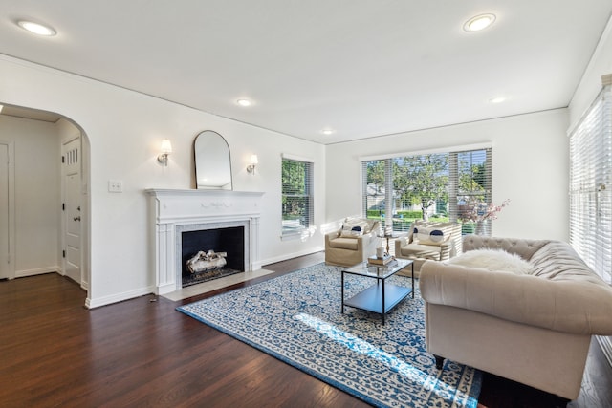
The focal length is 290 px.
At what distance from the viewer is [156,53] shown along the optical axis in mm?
2580

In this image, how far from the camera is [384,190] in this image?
5895mm

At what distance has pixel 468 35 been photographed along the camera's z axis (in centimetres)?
230

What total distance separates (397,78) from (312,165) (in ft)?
11.3

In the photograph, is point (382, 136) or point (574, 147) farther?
point (382, 136)

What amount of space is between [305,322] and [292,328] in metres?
0.16

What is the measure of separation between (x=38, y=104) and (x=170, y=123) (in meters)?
1.31

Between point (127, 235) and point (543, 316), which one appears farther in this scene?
point (127, 235)

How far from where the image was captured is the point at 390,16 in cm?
206

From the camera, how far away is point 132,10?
2002 mm

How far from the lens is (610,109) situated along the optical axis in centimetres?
205

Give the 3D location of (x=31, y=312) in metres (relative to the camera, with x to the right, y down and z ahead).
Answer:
(-2.87, 1.14, 3.01)

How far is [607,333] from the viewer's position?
136 cm

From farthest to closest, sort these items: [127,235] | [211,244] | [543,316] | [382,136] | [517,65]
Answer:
[382,136]
[211,244]
[127,235]
[517,65]
[543,316]

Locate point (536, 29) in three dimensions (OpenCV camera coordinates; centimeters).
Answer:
(178, -135, 222)

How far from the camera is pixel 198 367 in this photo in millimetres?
2031

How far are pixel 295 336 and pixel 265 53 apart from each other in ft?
8.19

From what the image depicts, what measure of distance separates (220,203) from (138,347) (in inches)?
89.7

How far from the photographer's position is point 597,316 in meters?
1.37

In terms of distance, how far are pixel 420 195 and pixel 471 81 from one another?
8.36 ft

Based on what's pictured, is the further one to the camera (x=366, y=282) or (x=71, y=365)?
(x=366, y=282)

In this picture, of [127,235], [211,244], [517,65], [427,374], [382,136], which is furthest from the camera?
[382,136]

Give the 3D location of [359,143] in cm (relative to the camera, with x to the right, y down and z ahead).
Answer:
(115, -130, 621)
